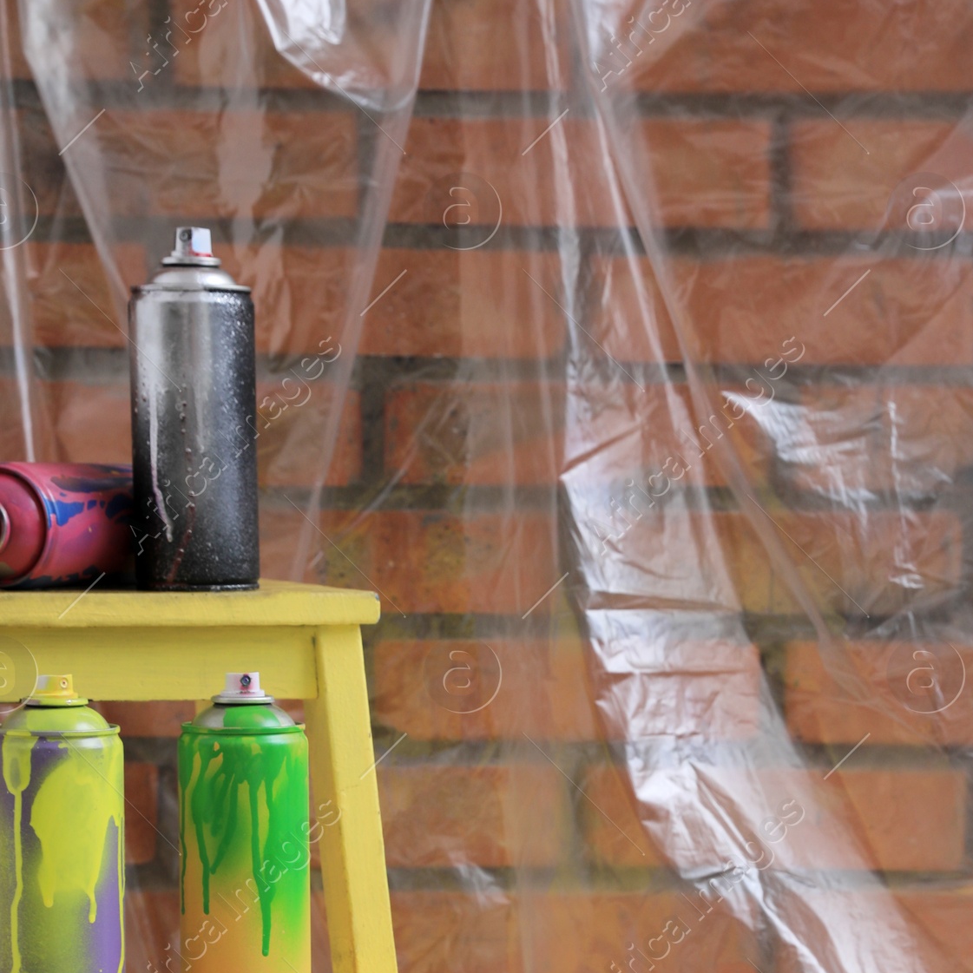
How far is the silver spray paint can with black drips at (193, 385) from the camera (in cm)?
276.8
